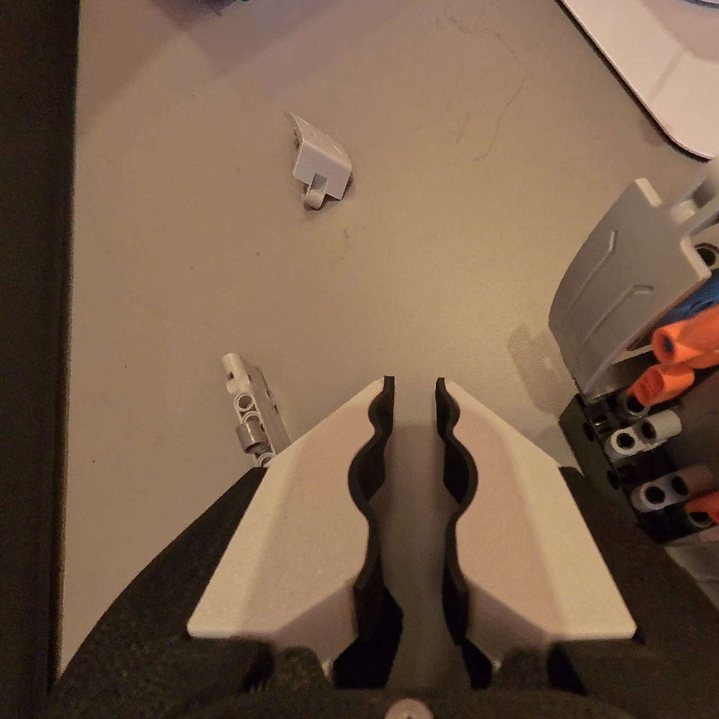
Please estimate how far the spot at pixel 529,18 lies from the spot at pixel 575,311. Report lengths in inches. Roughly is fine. 8 inches.
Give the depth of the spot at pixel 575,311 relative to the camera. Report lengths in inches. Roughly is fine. 4 inches.
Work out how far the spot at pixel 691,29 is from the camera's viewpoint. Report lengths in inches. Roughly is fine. 8 inches.
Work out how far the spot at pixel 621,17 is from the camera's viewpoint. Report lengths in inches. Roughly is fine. 9 inches.
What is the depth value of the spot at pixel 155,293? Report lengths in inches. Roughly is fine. 9 inches.
